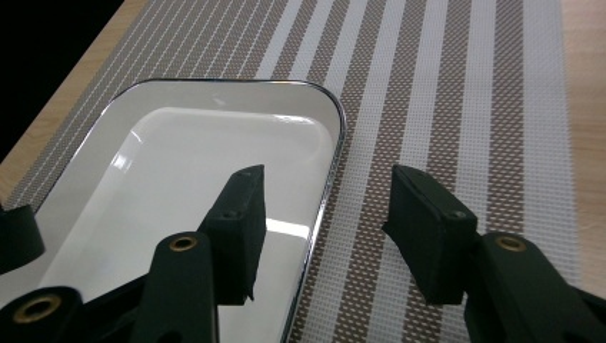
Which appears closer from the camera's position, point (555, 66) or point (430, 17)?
point (555, 66)

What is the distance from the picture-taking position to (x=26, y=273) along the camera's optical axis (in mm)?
155

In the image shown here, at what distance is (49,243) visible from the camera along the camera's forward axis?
0.162 metres

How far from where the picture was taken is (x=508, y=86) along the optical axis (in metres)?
0.133

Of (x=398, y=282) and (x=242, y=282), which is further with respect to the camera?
(x=398, y=282)

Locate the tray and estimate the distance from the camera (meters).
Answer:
[215, 150], 0.167 meters

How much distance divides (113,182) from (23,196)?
75 mm

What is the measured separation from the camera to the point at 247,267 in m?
0.076

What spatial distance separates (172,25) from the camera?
0.244 metres

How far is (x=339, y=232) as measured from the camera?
126 millimetres

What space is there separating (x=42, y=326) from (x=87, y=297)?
4.86 inches

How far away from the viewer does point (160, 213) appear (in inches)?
6.23

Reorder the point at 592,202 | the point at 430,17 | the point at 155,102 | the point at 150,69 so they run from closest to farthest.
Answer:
the point at 592,202
the point at 430,17
the point at 155,102
the point at 150,69

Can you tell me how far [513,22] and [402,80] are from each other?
0.059 metres

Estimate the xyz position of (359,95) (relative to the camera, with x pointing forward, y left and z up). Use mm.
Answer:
(155, -28, 38)

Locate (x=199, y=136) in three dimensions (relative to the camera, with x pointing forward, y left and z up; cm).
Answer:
(17.5, 5.8, 2.0)

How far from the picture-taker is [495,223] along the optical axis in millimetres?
110

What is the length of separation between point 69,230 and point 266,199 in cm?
11.6
